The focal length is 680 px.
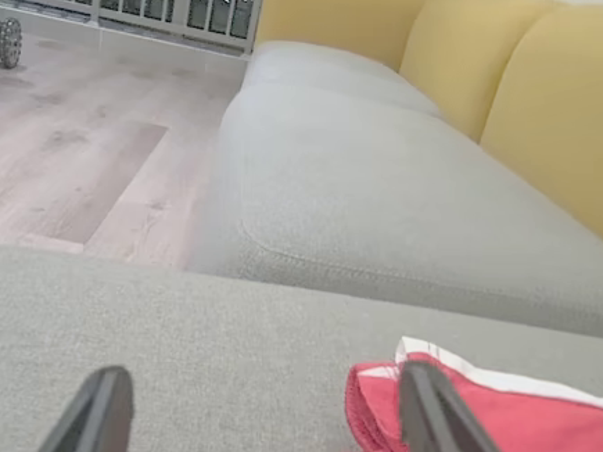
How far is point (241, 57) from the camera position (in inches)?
159.36

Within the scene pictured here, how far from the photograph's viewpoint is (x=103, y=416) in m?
0.09

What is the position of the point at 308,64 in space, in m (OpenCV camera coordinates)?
(0.018, -0.498, 2.218)

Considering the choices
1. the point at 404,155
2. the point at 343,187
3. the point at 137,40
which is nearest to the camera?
the point at 343,187

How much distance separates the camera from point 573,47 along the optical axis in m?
1.43

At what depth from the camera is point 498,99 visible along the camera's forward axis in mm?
1776

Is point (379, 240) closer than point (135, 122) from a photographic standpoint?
Yes

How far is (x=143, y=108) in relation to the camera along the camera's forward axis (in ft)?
9.30

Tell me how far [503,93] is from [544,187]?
452 mm

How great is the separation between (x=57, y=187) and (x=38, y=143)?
0.40 metres

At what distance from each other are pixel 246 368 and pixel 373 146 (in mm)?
803

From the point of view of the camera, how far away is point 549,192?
4.399ft

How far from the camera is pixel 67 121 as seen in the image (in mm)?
2347

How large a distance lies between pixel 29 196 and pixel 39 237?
0.25 meters

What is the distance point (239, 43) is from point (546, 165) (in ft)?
10.10

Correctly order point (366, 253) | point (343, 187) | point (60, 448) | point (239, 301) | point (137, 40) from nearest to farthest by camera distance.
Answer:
point (60, 448), point (239, 301), point (366, 253), point (343, 187), point (137, 40)

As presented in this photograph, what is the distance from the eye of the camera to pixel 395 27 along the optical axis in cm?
298.6

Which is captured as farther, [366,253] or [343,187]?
[343,187]

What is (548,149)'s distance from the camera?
139.9cm

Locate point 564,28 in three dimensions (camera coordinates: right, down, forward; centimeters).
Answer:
(55.8, -41.5, 154.2)

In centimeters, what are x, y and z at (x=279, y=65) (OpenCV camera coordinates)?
(-7.1, -48.5, 217.5)

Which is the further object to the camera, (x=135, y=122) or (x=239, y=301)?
(x=135, y=122)
